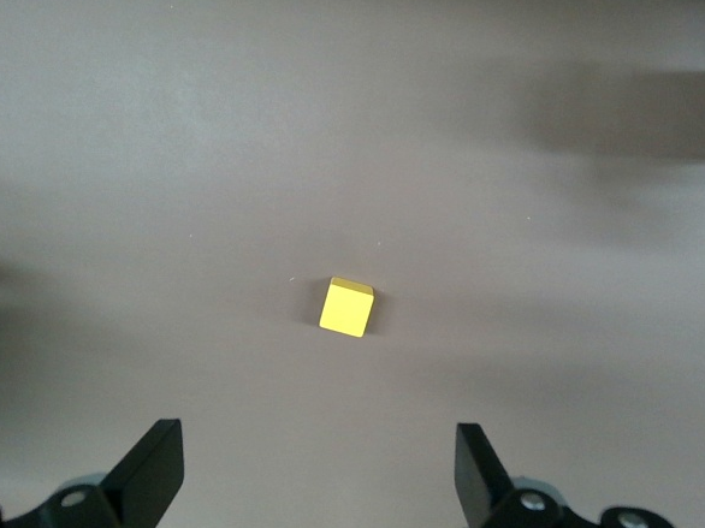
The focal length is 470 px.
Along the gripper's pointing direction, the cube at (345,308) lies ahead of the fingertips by 13.7 in.
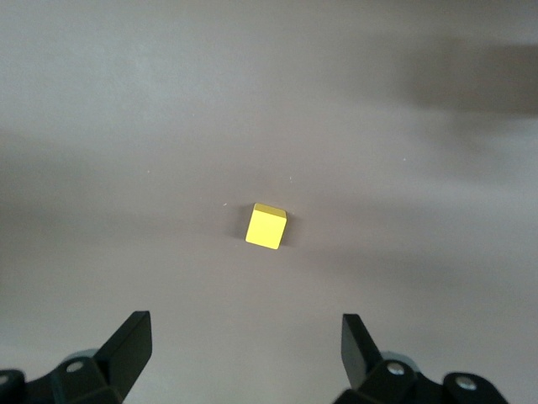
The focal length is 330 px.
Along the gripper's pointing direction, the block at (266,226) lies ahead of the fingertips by 12.3 in.
